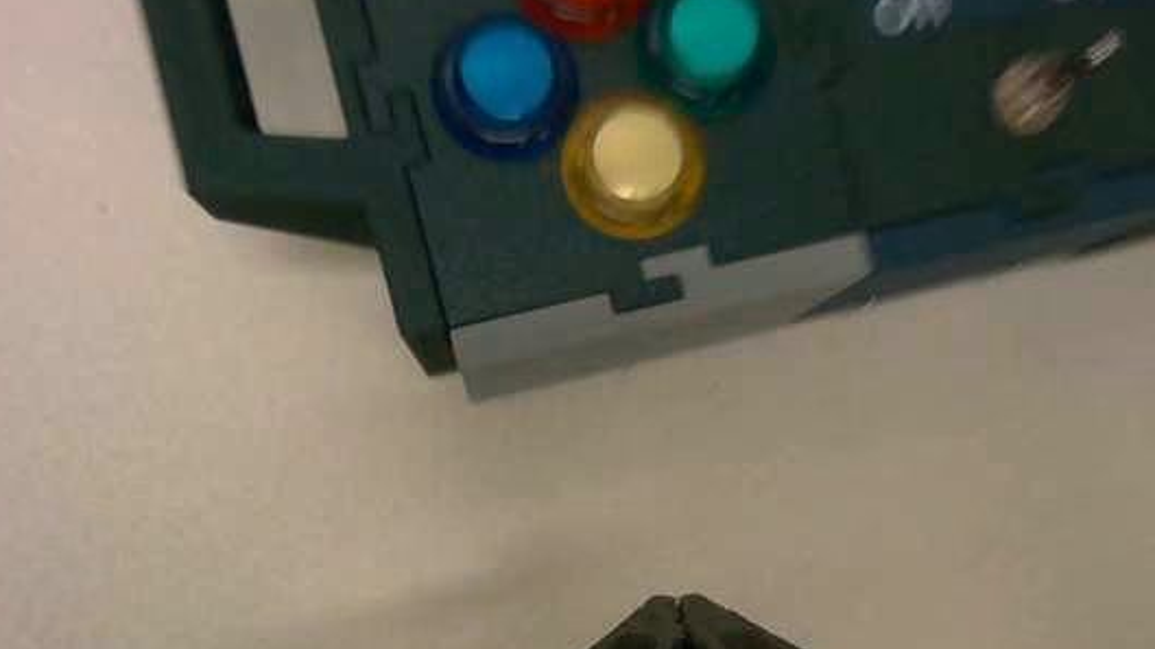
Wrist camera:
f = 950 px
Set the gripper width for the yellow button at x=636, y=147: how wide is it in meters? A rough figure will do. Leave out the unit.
0.03

